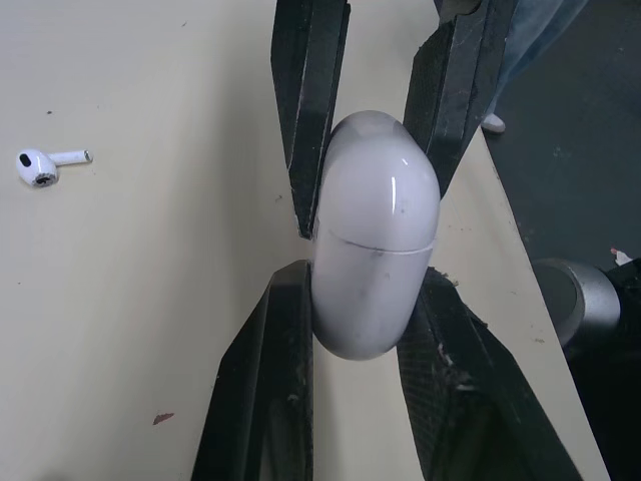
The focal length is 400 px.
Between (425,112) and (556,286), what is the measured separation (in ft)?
1.023

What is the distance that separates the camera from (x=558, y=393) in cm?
16.4

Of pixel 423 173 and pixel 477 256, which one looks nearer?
pixel 423 173

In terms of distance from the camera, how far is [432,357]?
0.205ft

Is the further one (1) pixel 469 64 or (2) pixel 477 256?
(2) pixel 477 256

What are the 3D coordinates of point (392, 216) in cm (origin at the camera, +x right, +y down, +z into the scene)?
(1.1, -0.4, 6.1)

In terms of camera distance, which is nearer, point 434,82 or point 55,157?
point 434,82

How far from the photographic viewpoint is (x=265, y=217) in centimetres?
19.0

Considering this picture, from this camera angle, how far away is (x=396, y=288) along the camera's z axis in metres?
0.065

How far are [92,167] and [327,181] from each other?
172mm

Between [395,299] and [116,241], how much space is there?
0.148 metres

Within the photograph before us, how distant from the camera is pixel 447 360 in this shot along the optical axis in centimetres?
6.0

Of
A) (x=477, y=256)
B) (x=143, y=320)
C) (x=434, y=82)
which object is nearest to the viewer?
(x=434, y=82)

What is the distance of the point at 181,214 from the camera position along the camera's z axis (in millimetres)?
185

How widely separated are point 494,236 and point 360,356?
15.8 centimetres

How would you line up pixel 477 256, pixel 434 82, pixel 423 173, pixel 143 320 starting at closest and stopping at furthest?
pixel 423 173, pixel 434 82, pixel 143 320, pixel 477 256

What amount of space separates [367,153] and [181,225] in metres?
0.138

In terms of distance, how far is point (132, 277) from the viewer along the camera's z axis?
16.4 centimetres

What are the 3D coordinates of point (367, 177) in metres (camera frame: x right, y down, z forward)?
(0.007, -0.010, 0.062)

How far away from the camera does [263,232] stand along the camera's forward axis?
18.5cm

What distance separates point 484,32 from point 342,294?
0.197 ft

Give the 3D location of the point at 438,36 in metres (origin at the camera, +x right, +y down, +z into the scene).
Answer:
(0.026, -0.046, 0.088)

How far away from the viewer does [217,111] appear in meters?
0.228
